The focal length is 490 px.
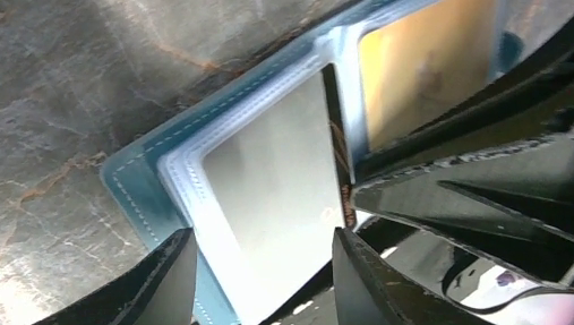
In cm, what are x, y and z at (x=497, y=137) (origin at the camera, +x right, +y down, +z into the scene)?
(6.5, -0.8, 15.5)

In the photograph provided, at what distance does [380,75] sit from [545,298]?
44.0 centimetres

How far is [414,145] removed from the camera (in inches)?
7.14

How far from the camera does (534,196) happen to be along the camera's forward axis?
165 millimetres

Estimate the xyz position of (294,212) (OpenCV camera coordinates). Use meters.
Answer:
(0.003, 0.018, 0.178)

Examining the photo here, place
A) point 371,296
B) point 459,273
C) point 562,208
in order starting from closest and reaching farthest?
1. point 371,296
2. point 562,208
3. point 459,273

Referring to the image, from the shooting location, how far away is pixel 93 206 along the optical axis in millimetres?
143

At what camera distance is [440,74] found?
19.1cm

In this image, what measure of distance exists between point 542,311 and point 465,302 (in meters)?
0.218

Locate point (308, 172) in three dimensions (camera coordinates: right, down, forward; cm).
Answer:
(0.7, 0.4, 17.4)

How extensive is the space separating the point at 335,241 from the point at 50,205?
0.082m

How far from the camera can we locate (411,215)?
0.602 feet

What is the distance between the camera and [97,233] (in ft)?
0.489

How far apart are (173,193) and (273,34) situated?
56 mm

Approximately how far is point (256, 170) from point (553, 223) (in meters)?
0.098

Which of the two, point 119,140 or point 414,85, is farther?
point 414,85

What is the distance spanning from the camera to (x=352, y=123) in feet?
0.583

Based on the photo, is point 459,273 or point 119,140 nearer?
point 119,140

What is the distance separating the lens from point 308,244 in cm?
19.2

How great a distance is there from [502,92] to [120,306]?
0.140 metres

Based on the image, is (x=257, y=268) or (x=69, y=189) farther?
(x=257, y=268)

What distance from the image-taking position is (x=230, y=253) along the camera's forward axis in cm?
16.4

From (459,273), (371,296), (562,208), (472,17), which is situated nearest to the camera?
(371,296)
